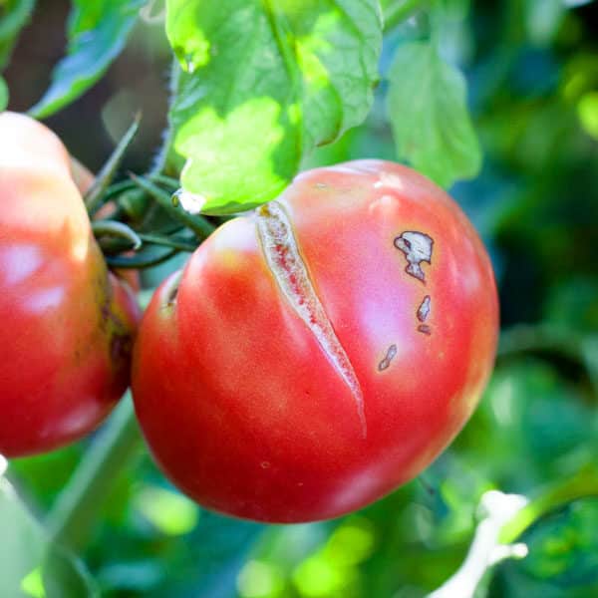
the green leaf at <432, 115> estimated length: 0.039 metres.
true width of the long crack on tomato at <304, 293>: 0.006 metres.
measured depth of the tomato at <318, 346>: 0.348 metres.
